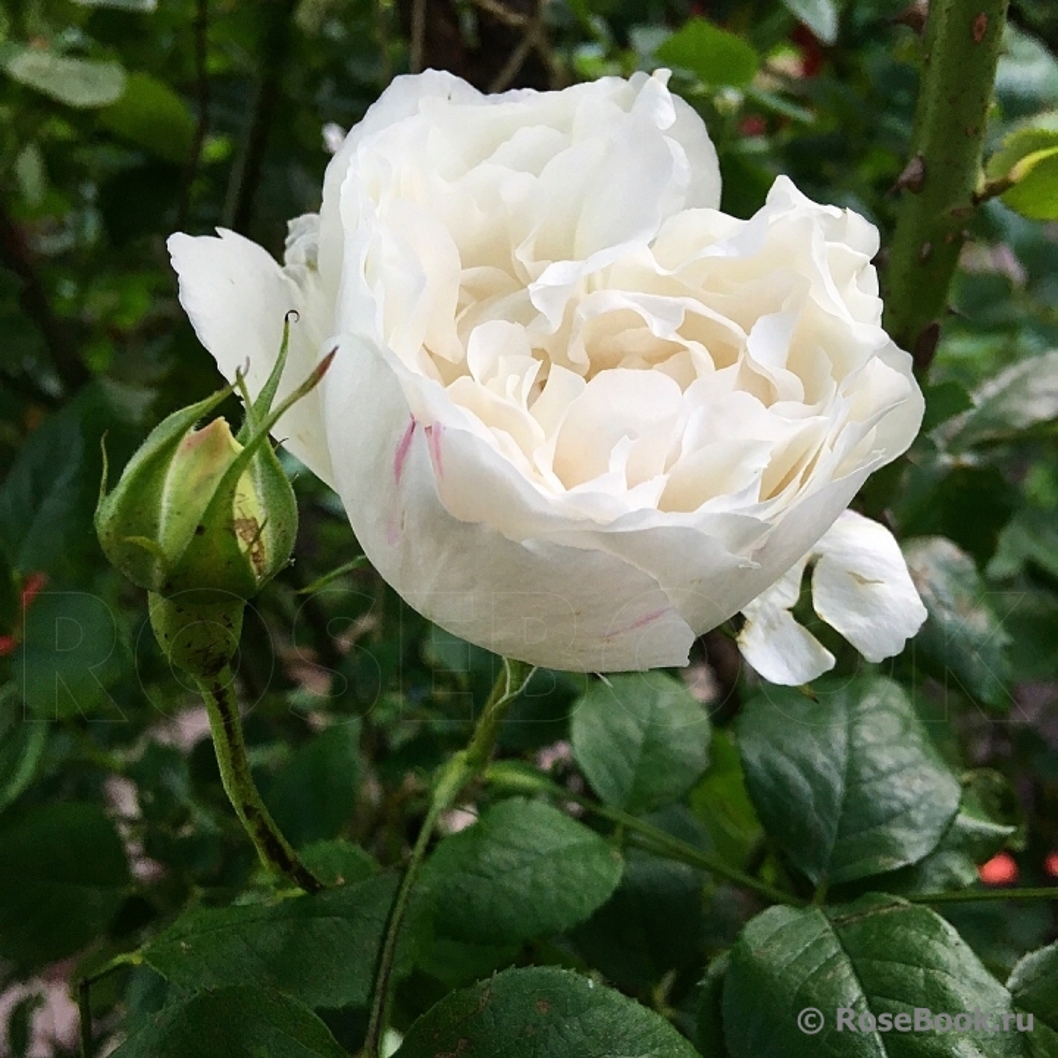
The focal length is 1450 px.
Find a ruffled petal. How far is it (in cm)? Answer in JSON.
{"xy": [256, 328], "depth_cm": 15.6}
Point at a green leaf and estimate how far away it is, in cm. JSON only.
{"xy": [290, 945], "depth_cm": 16.8}
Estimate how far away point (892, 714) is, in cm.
20.6
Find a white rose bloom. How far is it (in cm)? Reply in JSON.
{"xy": [575, 371], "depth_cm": 16.0}
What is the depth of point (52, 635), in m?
0.21
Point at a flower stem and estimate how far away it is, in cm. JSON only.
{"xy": [437, 808], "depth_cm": 18.0}
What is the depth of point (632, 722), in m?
0.22
